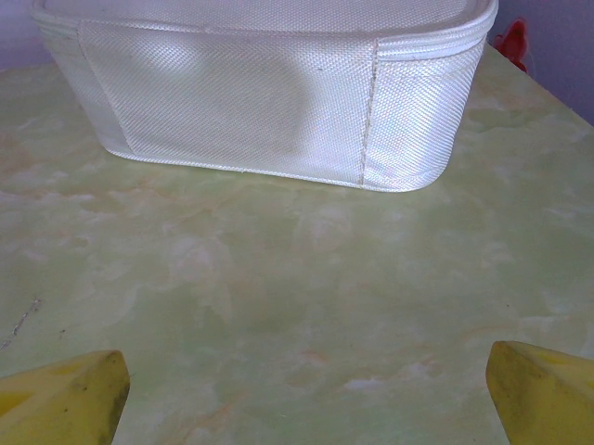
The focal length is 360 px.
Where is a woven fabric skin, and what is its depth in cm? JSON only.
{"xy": [269, 93], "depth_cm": 18.4}
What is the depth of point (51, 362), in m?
0.162
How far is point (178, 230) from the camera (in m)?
0.209
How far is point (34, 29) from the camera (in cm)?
35.9
